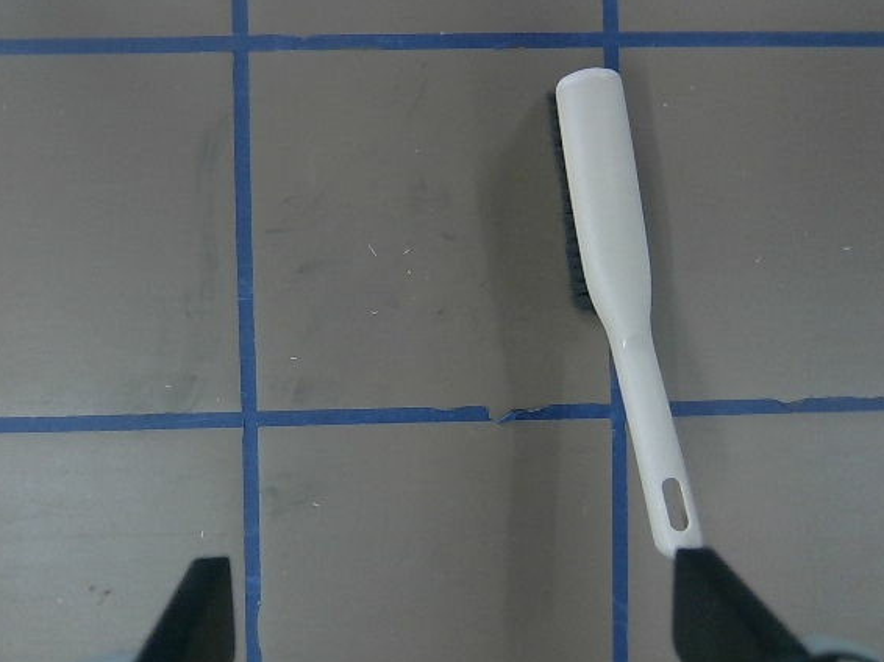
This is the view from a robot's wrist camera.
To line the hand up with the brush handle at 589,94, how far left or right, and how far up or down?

right 9.6 cm, then up 15.2 cm

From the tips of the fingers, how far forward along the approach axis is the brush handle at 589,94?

26.7 cm

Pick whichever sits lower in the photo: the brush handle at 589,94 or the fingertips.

the fingertips

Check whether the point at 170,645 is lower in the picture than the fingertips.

yes

